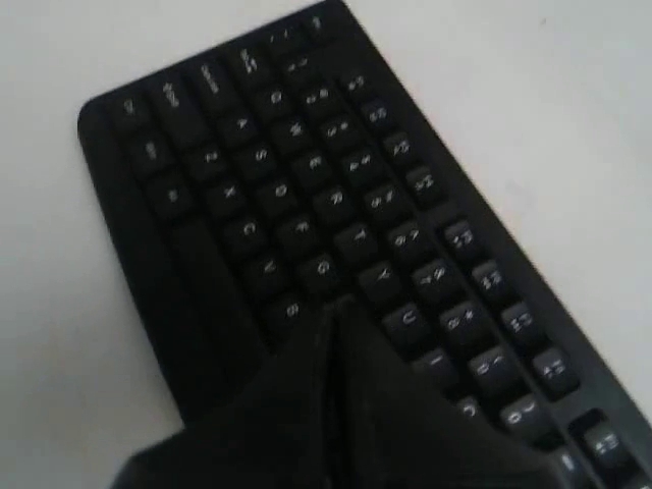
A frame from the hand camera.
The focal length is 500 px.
The estimated depth of the point at x=35, y=282 from the camera is 21 centimetres.
The estimated depth of the point at x=127, y=142 from the camera is 22 centimetres.
The estimated depth of the point at x=56, y=155 from the camera is 23 centimetres.
